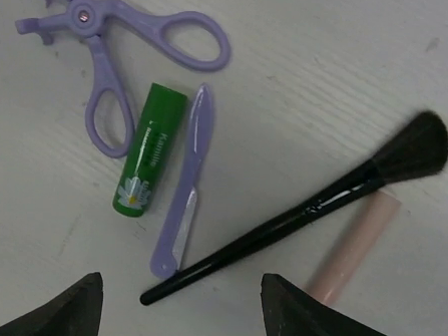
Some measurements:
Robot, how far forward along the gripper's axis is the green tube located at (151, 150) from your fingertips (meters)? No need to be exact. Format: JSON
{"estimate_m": 0.08}
